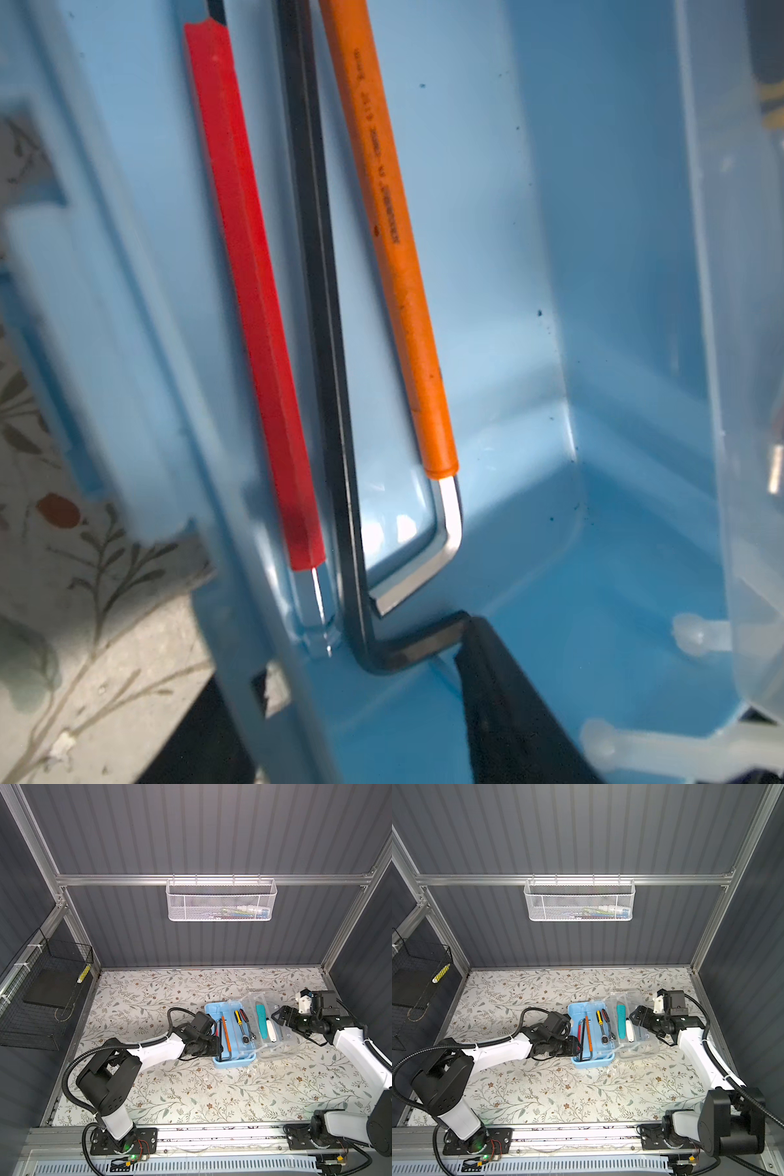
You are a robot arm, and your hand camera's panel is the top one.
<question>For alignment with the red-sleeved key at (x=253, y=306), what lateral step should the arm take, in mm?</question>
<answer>Left by 27 mm.</answer>
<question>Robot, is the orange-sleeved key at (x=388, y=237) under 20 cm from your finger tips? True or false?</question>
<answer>True.</answer>
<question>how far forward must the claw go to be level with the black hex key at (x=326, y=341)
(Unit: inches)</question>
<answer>2.0 in.</answer>
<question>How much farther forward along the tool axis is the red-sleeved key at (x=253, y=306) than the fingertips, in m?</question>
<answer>0.047 m.</answer>
